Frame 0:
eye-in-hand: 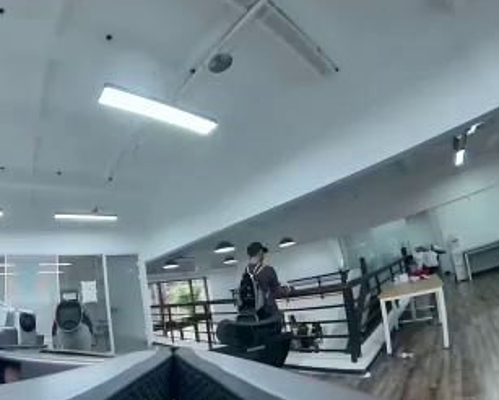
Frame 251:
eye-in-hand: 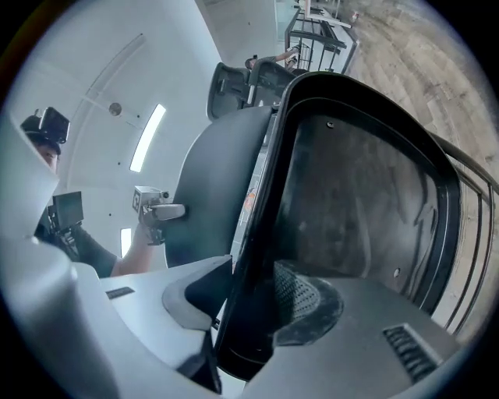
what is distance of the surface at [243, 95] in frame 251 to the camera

Approx. 49 cm.

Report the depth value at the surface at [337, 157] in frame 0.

Approx. 295 cm.

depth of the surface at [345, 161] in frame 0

Approx. 288 cm.

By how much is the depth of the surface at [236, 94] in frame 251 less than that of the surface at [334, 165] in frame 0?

248 cm.

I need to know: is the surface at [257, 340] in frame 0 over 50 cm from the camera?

Yes.

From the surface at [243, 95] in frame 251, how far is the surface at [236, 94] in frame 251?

Approx. 4 cm.

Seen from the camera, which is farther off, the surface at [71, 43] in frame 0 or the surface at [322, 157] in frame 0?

The surface at [322, 157] in frame 0.

